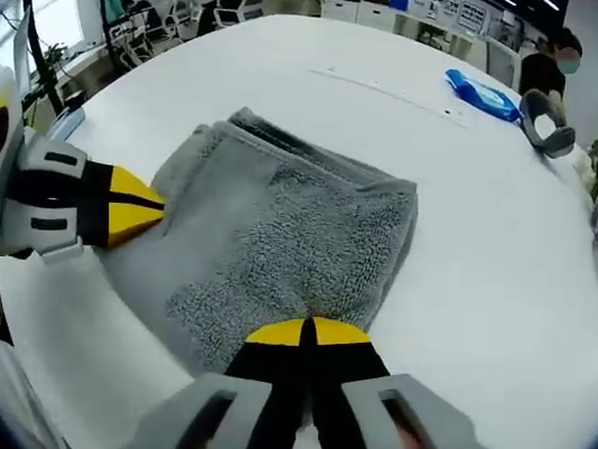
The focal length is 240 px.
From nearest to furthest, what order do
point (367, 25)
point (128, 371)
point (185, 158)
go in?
point (128, 371)
point (185, 158)
point (367, 25)

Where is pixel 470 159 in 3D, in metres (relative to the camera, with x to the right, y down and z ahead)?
(0.211, -0.077, 0.226)

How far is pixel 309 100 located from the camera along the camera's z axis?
0.877 ft

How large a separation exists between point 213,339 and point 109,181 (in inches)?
4.76

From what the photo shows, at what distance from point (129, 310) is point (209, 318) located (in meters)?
0.078

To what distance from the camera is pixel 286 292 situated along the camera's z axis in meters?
0.120

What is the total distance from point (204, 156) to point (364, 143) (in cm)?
15.4

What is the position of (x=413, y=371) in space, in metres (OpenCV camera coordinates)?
(0.073, 0.095, 0.117)

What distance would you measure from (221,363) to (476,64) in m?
2.648

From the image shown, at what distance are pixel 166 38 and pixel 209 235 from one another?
3521 mm

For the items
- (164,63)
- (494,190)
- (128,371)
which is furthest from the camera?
(164,63)

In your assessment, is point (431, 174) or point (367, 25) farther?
point (367, 25)

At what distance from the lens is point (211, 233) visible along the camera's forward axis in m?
0.138

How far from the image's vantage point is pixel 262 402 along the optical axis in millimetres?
50

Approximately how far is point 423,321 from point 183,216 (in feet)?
0.580

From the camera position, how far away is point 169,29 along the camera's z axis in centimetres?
198.9

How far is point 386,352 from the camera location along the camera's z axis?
126 millimetres

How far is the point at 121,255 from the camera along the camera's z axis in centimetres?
13.0

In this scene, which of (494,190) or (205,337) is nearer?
(205,337)

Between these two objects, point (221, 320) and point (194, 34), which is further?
point (194, 34)

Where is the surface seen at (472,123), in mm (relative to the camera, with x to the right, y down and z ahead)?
(276, -157, 277)

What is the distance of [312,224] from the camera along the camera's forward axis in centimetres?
13.6

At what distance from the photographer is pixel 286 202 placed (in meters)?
0.144
